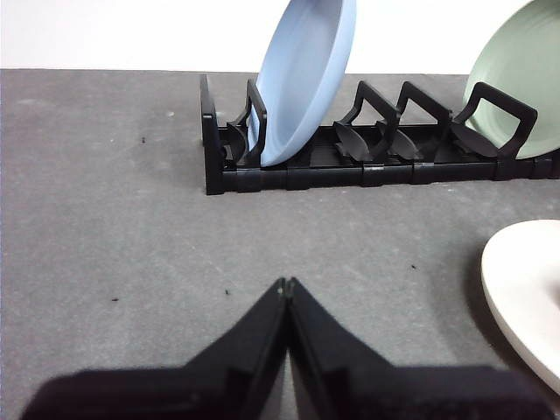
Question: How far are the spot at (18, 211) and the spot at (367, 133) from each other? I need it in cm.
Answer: 37.3

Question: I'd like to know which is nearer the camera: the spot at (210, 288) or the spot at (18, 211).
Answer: spot at (210, 288)

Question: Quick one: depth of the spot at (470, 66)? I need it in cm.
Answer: 81.6

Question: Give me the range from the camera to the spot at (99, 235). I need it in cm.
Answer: 31.6

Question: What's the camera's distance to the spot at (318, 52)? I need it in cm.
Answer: 39.1

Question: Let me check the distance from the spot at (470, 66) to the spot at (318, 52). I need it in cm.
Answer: 56.4

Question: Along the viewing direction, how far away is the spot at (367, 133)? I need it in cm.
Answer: 49.2

